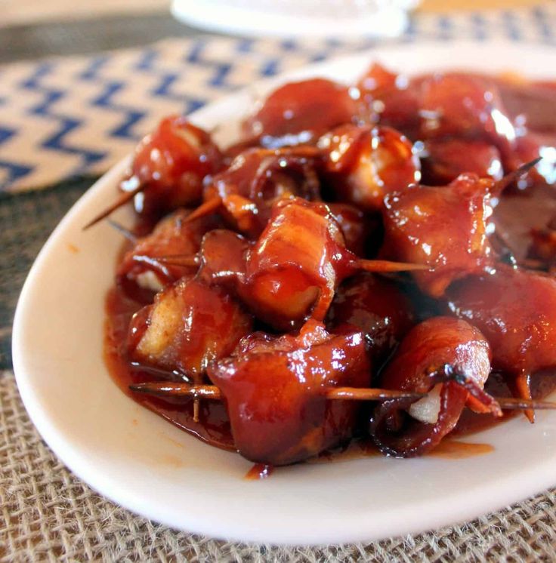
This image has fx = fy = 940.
What depth does the camera see the chicken piece at (291, 392) at?
209 mm
Could you tell me the width of the skewered meat bite at (300, 265)?
29 mm
Check whether the width of the chicken piece at (291, 392) is under 20 mm. Answer yes or no.
No
